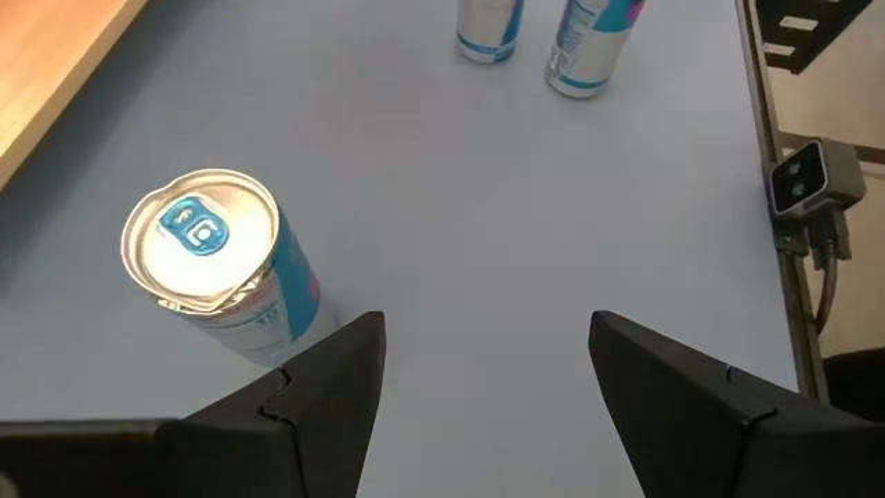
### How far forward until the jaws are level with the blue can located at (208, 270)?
About 33 millimetres along the axis.

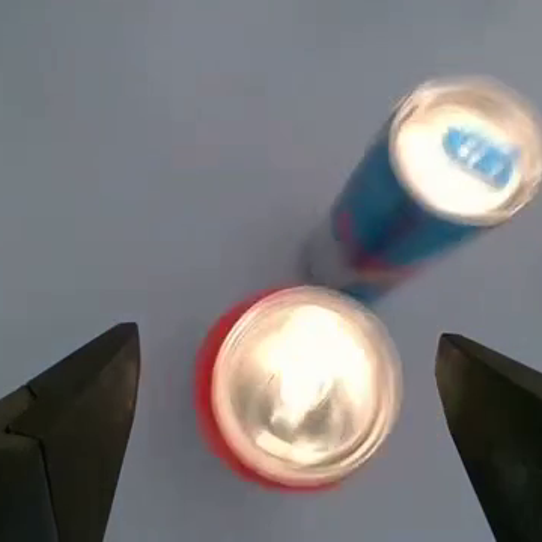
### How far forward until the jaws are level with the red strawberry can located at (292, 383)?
About 29 millimetres along the axis.

